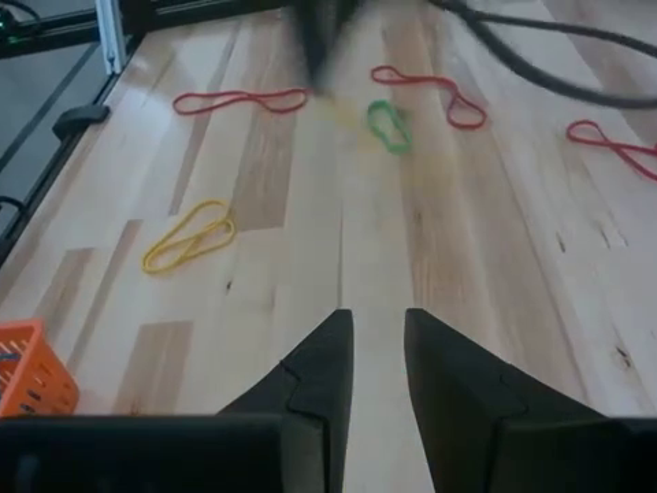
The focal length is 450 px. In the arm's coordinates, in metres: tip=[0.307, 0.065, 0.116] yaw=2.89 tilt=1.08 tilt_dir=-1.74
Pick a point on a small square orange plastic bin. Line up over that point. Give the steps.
Small square orange plastic bin: at (36, 382)
Where the gripper would land: (401, 473)
Offset right in the picture ≈ -0.179 m
Offset up in the picture ≈ 0.038 m
Picture right, in the arm's axes = (cos(yaw), sin(yaw)) = (cos(2.89), sin(2.89)) = (-0.969, 0.249)
Picture up, in the arm's axes = (-sin(yaw), cos(yaw)) = (-0.249, -0.969)
Move = offset right × picture right + offset up × picture up = -0.179 × (-0.969, 0.249) + 0.038 × (-0.249, -0.969) = (0.164, -0.081) m
Target = tip + move = (0.307, 0.065) + (0.164, -0.081) = (0.471, -0.016) m
Distance to move = √(0.164² + (-0.081)²) = 0.183 m
Lined up already (within 0.02 m)? 0.183 ≥ 0.02, so no
